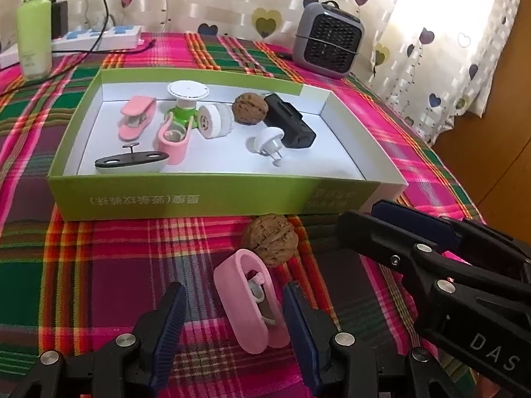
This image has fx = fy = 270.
Q: From the camera's view, which side of the walnut @ <270, 239> faces away from the power strip @ <120, 38>, left or right, so a sideways reach there won't hit the power strip @ <120, 38>?
A: right
Q: If a tracker's offset is estimated x minus true x (rightward positive), and it put the estimate on the power strip @ <120, 38> when the truth was the grey heater @ <328, 40>, is the offset positive or negative?
A: negative
Q: With one ping from a sonar on the camera, would it pick up the echo off the walnut @ <270, 239> after the one off the grey heater @ <328, 40>?
A: no
